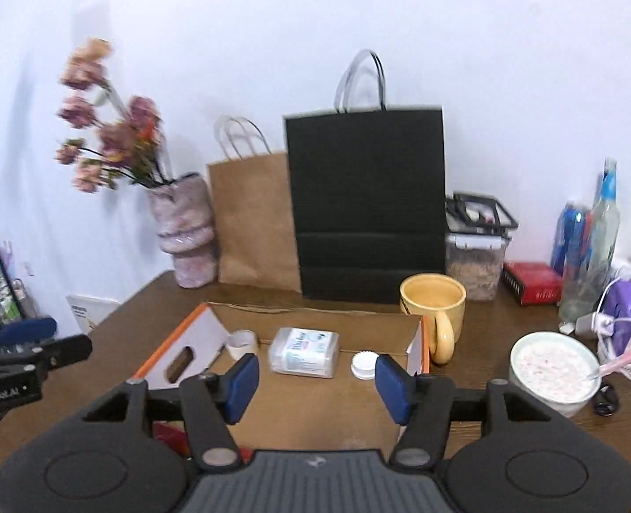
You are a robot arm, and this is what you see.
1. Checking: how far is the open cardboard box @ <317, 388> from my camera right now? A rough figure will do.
The open cardboard box @ <317, 388> sits 40 cm from the camera.
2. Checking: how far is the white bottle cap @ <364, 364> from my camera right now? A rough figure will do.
The white bottle cap @ <364, 364> sits 41 cm from the camera.
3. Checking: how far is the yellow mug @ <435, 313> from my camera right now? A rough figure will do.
The yellow mug @ <435, 313> sits 40 cm from the camera.
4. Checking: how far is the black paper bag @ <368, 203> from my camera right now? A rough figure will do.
The black paper bag @ <368, 203> sits 51 cm from the camera.
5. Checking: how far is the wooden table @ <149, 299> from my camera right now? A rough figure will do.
The wooden table @ <149, 299> sits 69 cm from the camera.
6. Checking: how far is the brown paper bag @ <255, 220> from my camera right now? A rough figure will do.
The brown paper bag @ <255, 220> sits 64 cm from the camera.
